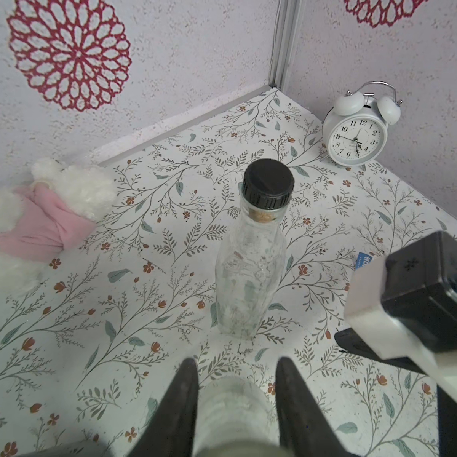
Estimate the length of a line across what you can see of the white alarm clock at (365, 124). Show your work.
Actual size: about 10.8 cm
Edges: (333, 107), (387, 136)
Size in pixels = sqrt((387 - 333)^2 + (136 - 107)^2) = 61 px
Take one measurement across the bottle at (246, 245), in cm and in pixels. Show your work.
Actual size: about 4.9 cm
Edges: (224, 238), (284, 258)
Size in pixels = sqrt((284 - 224)^2 + (258 - 238)^2) = 63 px
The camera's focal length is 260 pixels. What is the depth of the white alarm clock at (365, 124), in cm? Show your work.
Depth = focal length * actual size / size in pixels = 260 * 10.8 / 61 = 46.0 cm
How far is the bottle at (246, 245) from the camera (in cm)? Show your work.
Depth = focal length * actual size / size in pixels = 260 * 4.9 / 63 = 20.2 cm
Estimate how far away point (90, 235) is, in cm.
41.1
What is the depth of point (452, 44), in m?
0.413
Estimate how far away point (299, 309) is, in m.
0.369
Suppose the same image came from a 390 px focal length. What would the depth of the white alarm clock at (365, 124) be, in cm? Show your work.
Depth = focal length * actual size / size in pixels = 390 * 10.8 / 61 = 69.0 cm
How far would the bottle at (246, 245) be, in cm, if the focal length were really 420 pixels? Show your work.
Depth = focal length * actual size / size in pixels = 420 * 4.9 / 63 = 32.7 cm
